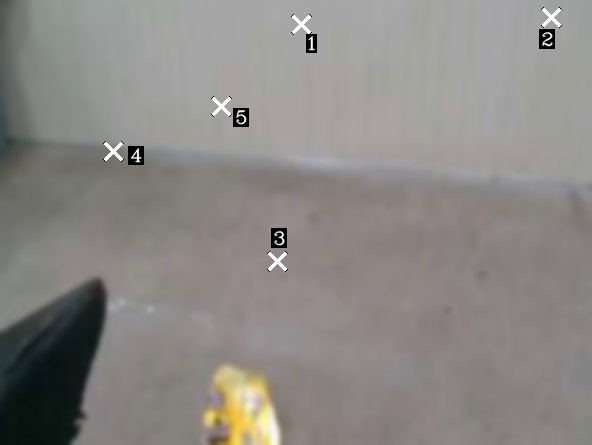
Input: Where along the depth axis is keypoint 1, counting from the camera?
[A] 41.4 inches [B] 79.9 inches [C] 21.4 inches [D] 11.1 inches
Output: A
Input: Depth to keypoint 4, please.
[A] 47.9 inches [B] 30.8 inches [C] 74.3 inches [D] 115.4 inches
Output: A
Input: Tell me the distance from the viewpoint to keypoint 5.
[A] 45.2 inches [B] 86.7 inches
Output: A
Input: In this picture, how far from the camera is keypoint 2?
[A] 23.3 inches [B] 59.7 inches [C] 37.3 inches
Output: C
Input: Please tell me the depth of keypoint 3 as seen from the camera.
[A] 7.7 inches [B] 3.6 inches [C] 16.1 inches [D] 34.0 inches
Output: D
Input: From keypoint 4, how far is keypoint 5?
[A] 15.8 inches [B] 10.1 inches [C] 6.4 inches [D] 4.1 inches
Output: B
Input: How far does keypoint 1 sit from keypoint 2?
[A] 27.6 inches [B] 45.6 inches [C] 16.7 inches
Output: C
